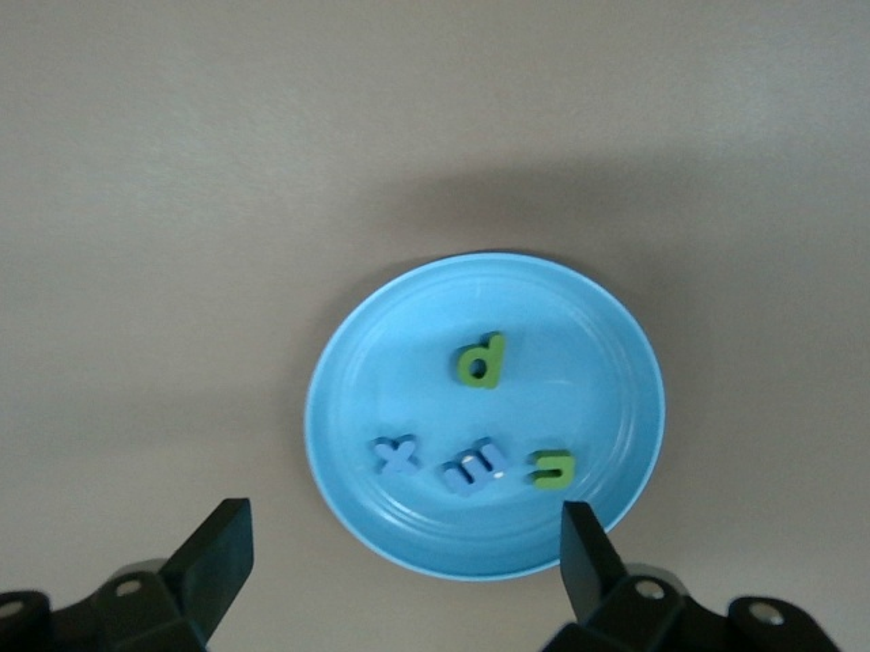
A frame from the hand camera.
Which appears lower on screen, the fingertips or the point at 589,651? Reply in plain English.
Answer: The point at 589,651 is lower in the frame.
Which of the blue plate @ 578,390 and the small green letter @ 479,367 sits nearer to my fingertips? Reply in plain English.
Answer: The small green letter, it's closer.
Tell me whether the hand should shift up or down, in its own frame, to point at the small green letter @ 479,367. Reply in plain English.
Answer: The gripper should go up.
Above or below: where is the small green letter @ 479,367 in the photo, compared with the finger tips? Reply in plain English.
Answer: In the photo, the small green letter @ 479,367 is above the finger tips.
